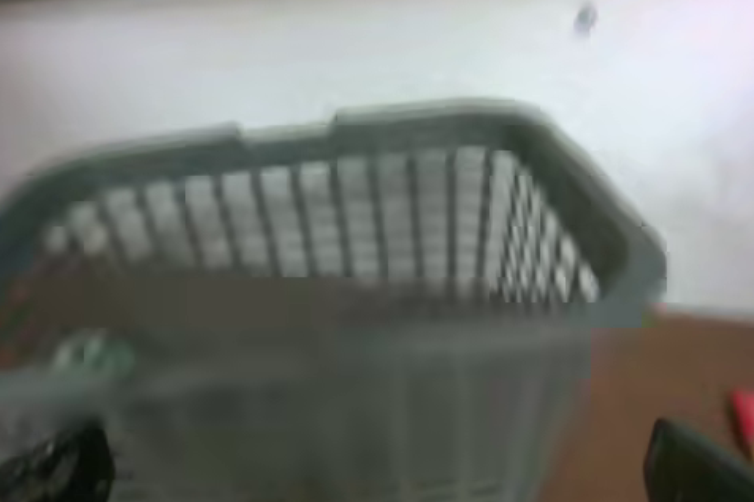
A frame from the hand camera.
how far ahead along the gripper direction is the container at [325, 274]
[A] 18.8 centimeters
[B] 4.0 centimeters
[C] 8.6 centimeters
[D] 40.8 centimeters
D
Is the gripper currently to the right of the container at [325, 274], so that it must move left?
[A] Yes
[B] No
A
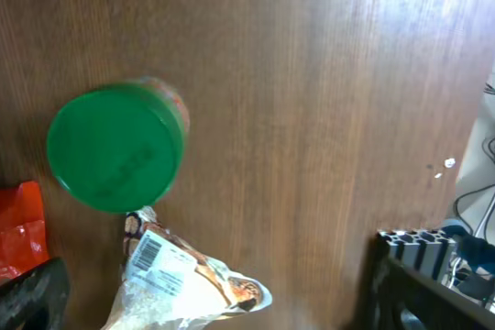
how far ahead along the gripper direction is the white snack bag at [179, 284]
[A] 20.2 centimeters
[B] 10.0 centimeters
B
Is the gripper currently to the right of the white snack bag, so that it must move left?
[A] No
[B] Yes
B
